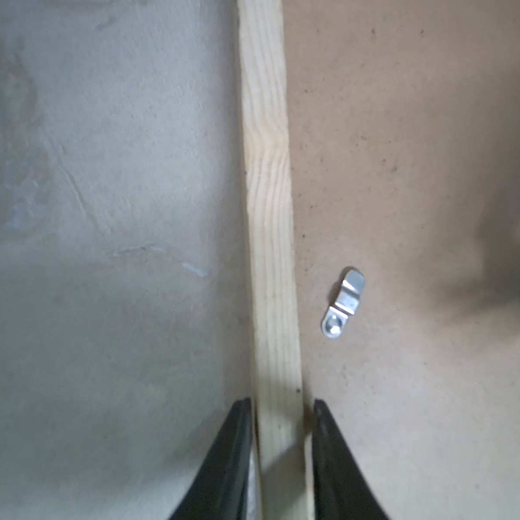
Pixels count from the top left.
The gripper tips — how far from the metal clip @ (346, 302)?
About 4.4 cm from the metal clip @ (346, 302).
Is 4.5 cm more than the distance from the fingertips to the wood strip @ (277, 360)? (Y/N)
Y
